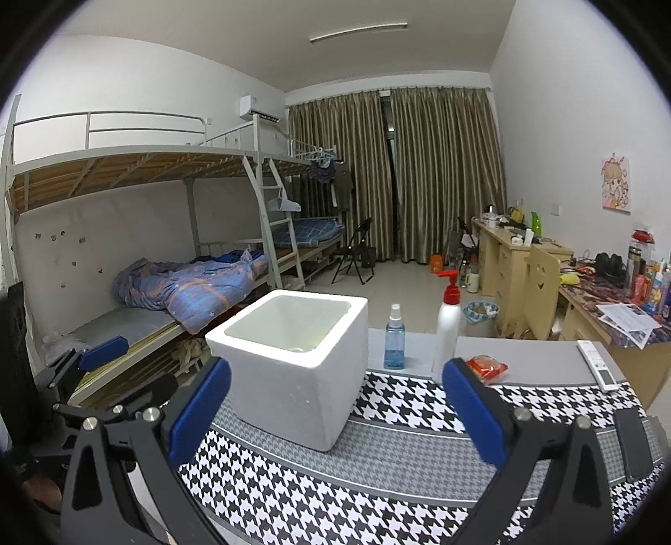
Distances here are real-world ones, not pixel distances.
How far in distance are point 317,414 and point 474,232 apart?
345.0 centimetres

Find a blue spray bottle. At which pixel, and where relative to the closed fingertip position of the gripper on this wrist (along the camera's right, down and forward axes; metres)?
(394, 340), offset (0.106, 0.063, 0.322)

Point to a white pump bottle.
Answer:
(447, 323)

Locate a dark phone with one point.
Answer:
[633,440]

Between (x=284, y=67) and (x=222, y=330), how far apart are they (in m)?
4.035

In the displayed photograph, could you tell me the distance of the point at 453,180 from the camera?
10.538 ft

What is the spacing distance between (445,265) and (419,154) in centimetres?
166.5

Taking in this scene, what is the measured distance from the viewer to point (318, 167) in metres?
2.855

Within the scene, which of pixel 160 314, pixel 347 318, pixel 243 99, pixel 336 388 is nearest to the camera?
pixel 336 388

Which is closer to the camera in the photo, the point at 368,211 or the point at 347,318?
the point at 347,318

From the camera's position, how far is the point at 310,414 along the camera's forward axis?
271 mm

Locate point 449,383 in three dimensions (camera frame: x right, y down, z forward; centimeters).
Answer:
(5.0, 4.3, 10.0)

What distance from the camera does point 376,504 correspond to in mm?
215

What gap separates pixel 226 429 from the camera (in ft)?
1.104

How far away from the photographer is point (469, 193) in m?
3.187

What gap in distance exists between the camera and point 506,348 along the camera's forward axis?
46.9 centimetres

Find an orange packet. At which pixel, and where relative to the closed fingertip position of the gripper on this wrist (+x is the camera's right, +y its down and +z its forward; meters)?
(487, 367), offset (0.274, 0.112, 0.264)

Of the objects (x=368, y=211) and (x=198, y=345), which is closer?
(x=198, y=345)

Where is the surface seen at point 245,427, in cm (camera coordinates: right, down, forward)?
(-14.4, 22.5, 34.4)

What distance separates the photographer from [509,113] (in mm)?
2120

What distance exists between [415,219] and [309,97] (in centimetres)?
269.8

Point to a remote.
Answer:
(596,365)
